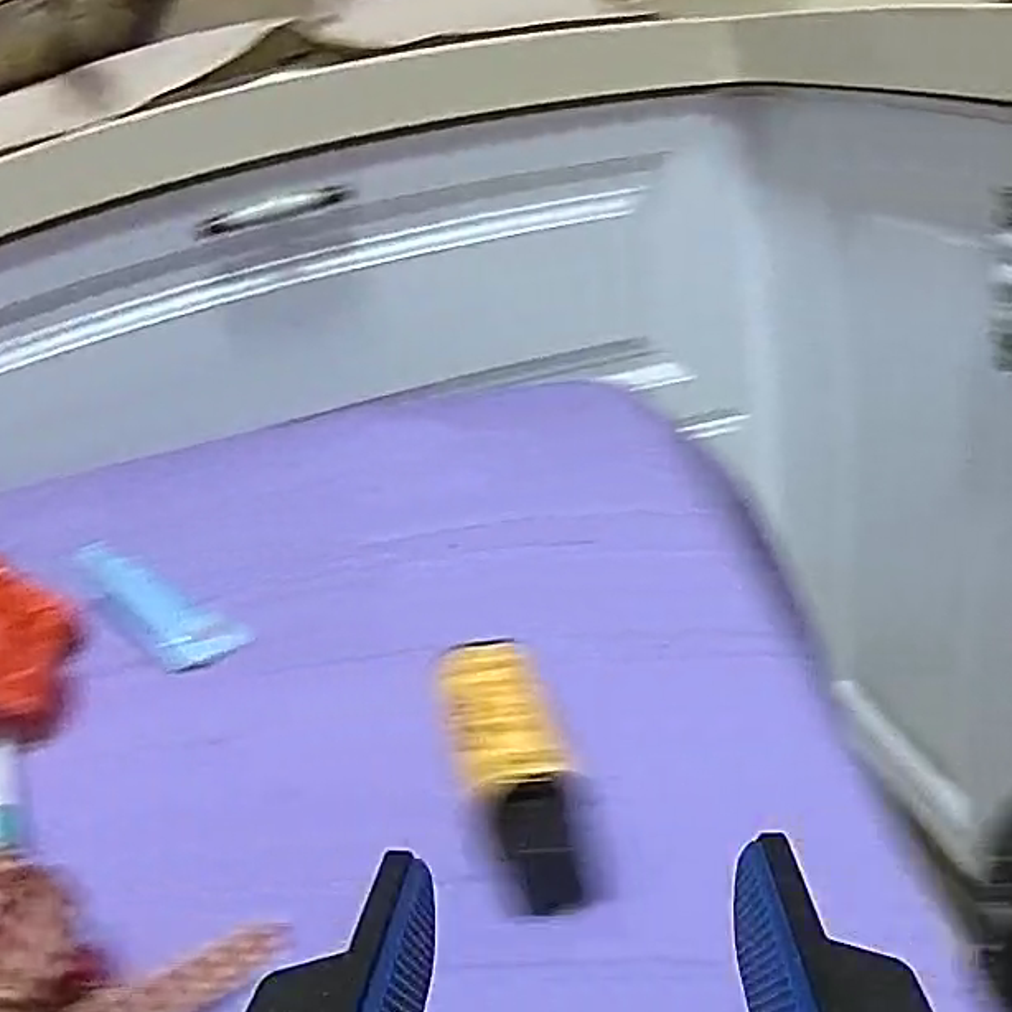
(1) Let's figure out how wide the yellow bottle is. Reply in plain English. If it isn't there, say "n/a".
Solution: About 23 millimetres, judging by the image.
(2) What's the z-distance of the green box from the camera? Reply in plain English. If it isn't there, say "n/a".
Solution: n/a
